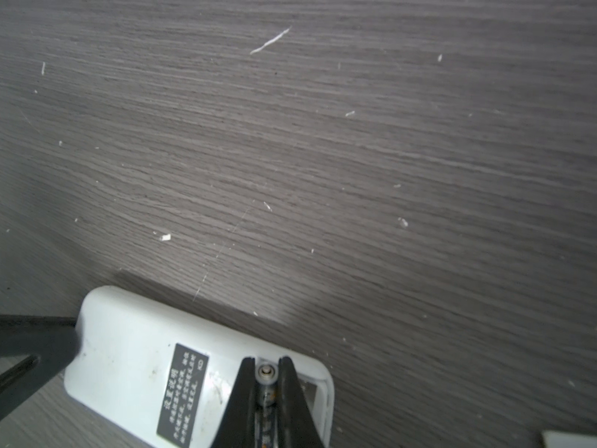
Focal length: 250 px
**Is it the point at (518, 321) or the point at (389, 87) that's farther from the camera?
(A) the point at (518, 321)
(B) the point at (389, 87)**
B

**Is the point at (319, 109) more in the foreground than the point at (174, 38)?
(A) No
(B) Yes**
B

**Estimate how far the point at (496, 126) lies from the point at (174, 38) in the physical scene.
(A) 17.8 cm
(B) 30.3 cm**
A

**In this picture, how far from the camera is the point at (496, 126)?
(A) 1.7 cm
(B) 6.0 cm
(C) 11.3 cm
(D) 3.2 cm**
C

**distance from the point at (300, 251) to the point at (319, 109)?
(A) 6.7 cm
(B) 3.1 cm
(C) 14.5 cm
(D) 1.4 cm**
A

